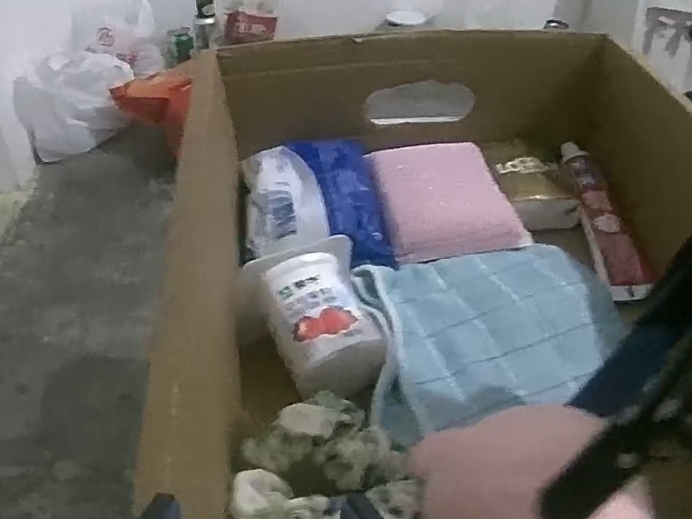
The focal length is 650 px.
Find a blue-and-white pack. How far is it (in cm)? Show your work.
Position in the image: (325, 188)
Edge pixels: (246, 208), (379, 202)
Apparent size = sqrt((379 - 246)**2 + (208 - 202)**2) = 133 px
Actual size ~ 7.8 cm
Depth = focal length * actual size / apparent size = 650 * 7.8 / 133 = 38.1 cm
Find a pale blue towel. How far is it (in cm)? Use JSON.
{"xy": [491, 328], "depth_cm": 32.2}
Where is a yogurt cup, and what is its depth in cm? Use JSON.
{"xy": [325, 321], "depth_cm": 28.6}
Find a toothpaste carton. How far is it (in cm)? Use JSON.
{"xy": [605, 225], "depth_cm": 36.9}
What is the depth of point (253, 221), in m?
0.370
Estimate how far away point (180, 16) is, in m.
1.521
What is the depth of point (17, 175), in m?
1.294
